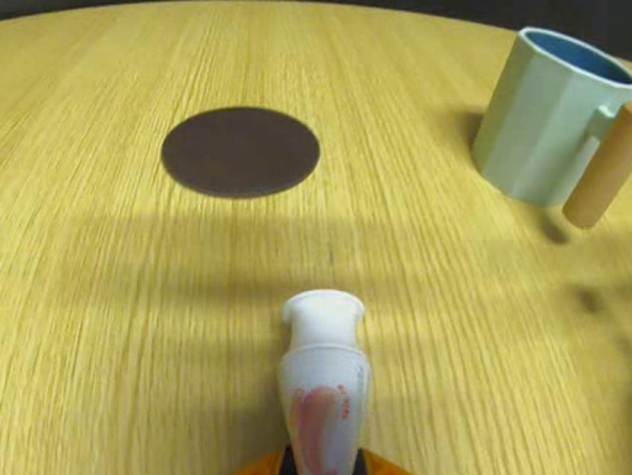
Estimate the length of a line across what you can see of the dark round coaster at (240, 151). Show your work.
Physical size ≈ 9.8 cm
Edge pixels: (161, 152), (320, 152)
Apparent size = 320 − 161 = 159 px
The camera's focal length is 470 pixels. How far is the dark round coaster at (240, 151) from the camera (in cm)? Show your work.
Distance = focal length × physical size / apparent size = 470 × 9.8 / 159 = 29.0 cm
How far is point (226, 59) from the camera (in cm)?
36.9
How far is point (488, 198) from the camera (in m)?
0.270
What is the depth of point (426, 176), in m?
0.278
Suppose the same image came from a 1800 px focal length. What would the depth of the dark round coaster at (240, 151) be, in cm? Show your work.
Distance = focal length × physical size / apparent size = 1800 × 9.8 / 159 = 110.9 cm
